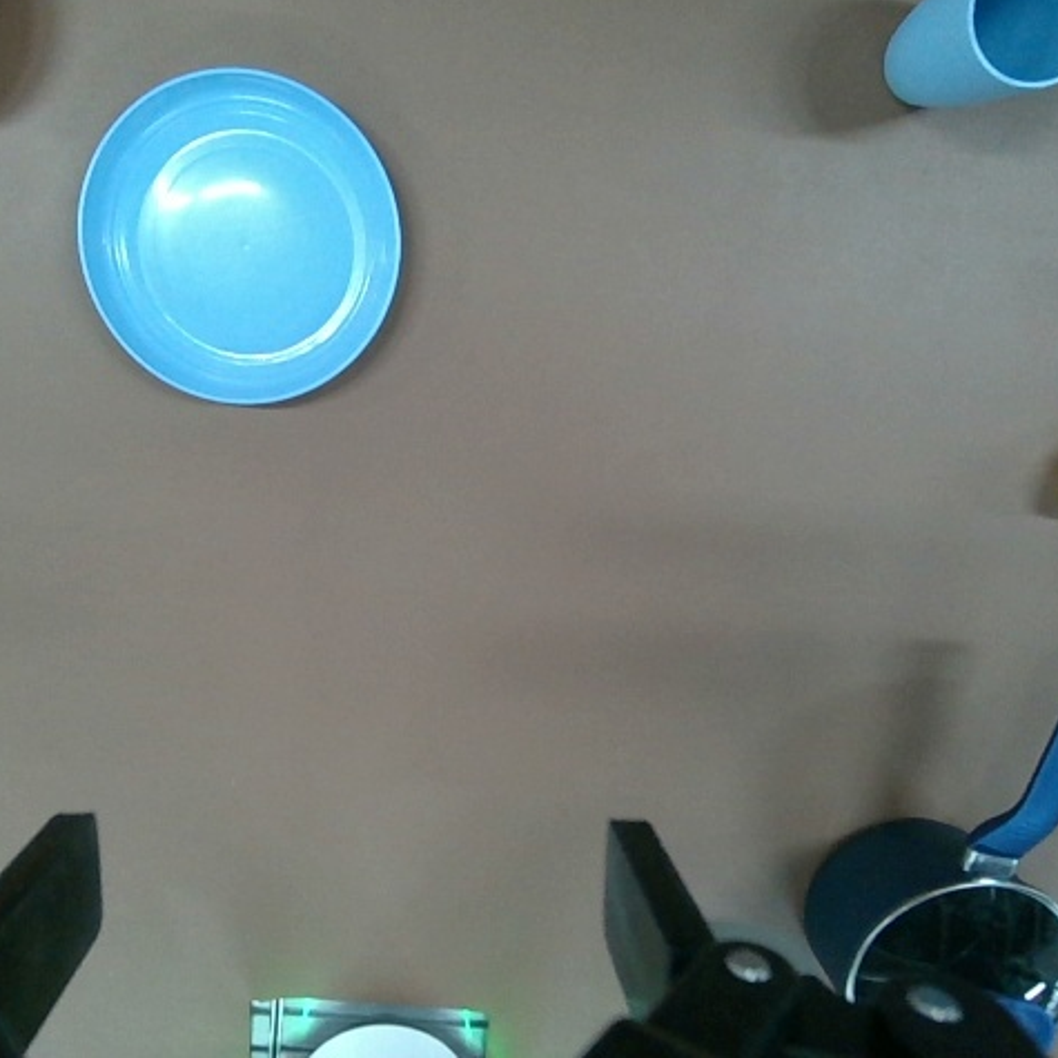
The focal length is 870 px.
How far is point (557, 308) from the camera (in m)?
0.562
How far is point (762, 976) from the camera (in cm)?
10.1
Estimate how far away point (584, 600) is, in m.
0.610
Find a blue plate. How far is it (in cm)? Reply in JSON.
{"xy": [241, 234], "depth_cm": 54.6}
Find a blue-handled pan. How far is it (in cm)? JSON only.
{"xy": [961, 925], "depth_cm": 60.3}
